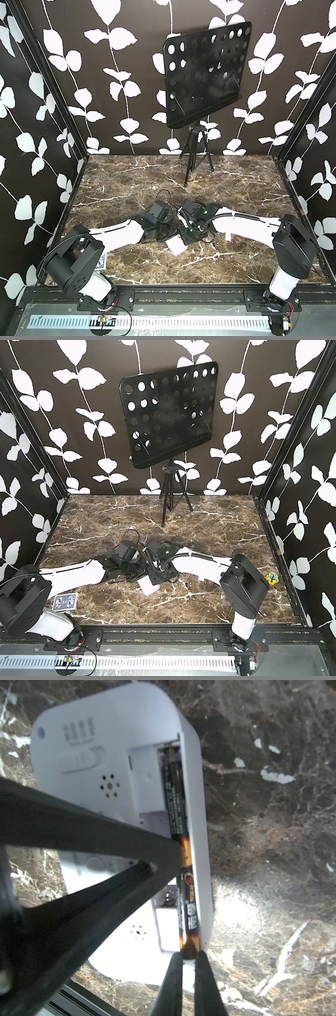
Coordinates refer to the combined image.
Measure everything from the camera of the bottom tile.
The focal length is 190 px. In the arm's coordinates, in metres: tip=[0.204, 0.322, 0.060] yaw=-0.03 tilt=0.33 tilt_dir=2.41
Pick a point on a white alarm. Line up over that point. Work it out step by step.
White alarm: pixel (110, 723)
Going straight down, the gripper lands at: (188, 959)
Gap right in the picture: about -0.032 m
Gap up in the picture: about 0.100 m
Picture right, in the arm's axes = (cos(yaw), sin(yaw)) = (cos(-0.03), sin(-0.03)) = (1.000, -0.030)
Picture up, in the arm's axes = (-sin(yaw), cos(yaw)) = (0.030, 1.000)
Move = gap right * picture right + gap up * picture up = -0.032 * (1.000, -0.030) + 0.100 * (0.030, 1.000) = (-0.029, 0.101) m
New position = tip + move = (0.204, 0.322) + (-0.029, 0.101) = (0.175, 0.423) m
Length of the move = sqrt((-0.029)^2 + 0.101^2) = 0.105 m
Already lined up (within 0.02 m)? 0.105 >= 0.02, so no
